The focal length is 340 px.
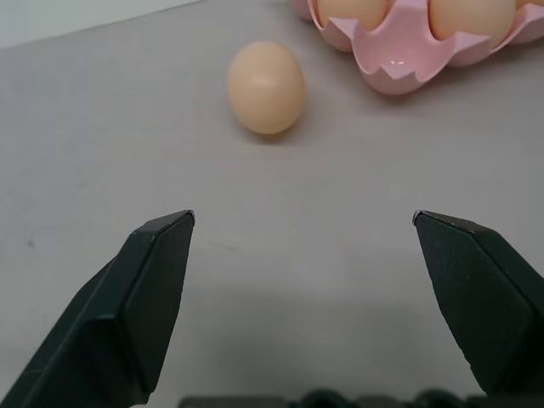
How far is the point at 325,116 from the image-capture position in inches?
7.23

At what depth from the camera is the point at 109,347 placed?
6.0cm

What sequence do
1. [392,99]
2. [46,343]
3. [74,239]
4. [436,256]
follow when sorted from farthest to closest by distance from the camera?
[392,99] > [74,239] > [436,256] > [46,343]

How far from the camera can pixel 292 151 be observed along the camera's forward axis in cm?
16.9

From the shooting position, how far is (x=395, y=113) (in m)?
0.185

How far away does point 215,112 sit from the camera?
18.6 cm

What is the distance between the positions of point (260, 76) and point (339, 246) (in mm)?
86

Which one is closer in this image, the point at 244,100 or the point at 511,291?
the point at 511,291

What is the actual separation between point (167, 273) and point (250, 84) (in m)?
0.110

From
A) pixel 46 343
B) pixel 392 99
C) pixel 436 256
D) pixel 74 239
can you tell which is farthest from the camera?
pixel 392 99

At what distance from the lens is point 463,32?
0.175 m

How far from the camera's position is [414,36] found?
0.184m

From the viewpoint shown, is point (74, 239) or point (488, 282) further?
point (74, 239)

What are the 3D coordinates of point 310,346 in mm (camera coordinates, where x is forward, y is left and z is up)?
(106, -12, -44)

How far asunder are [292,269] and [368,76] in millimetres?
114

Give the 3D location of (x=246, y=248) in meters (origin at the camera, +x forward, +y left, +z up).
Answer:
(0.134, 0.011, -0.017)

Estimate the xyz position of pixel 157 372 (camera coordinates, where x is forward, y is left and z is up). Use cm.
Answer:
(7.1, 2.4, -3.6)

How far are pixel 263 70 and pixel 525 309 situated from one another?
13.7 centimetres

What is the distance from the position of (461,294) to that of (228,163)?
0.117 metres

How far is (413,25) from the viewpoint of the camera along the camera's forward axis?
18.3 cm

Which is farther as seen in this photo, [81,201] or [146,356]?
[81,201]

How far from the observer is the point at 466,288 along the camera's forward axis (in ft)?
0.254

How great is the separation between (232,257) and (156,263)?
0.196 feet
